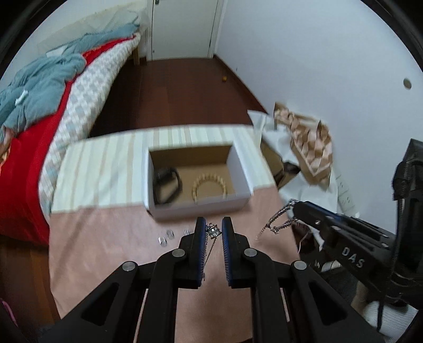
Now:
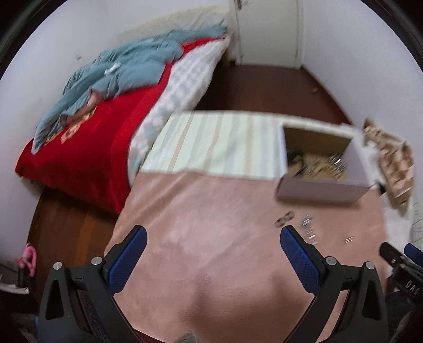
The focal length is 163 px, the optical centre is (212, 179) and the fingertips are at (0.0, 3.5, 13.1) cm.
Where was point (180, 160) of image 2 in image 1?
[77, 197]
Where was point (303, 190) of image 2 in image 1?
[174, 213]
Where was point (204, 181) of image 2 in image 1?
[97, 215]
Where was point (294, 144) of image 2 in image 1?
[167, 163]
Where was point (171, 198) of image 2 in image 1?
[77, 236]
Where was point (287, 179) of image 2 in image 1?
[151, 210]
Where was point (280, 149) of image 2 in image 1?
[146, 177]
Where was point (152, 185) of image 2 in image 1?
[62, 225]
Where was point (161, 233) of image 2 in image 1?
[79, 267]
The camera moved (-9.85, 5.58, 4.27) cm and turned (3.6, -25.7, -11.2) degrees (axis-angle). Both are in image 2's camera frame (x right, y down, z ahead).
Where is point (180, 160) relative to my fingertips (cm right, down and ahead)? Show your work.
Same point in image 1: (77, 197)
Lens distortion: too large to triangulate
Estimated depth ≈ 34.3 cm
Right of the camera ≈ -7.0 cm
Down from the camera ≈ -3.9 cm
Offset = (right, down, depth) − fingertips = (-7.0, -3.9, 34.3) − (0.0, 3.5, 13.1) = (-7.0, -7.4, 21.2) cm
Would closing now pinch that exact spot? no
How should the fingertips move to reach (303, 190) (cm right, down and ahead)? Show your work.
Same point in image 1: (174, 213)
Lens distortion: too large to triangulate
Estimated depth ≈ 23.1 cm
Right of the camera ≈ 14.5 cm
Down from the camera ≈ 1.9 cm
Offset = (right, down, depth) − fingertips = (14.5, 1.9, 23.1) − (0.0, 3.5, 13.1) = (14.5, -1.6, 10.0) cm
Would closing now pinch that exact spot? no
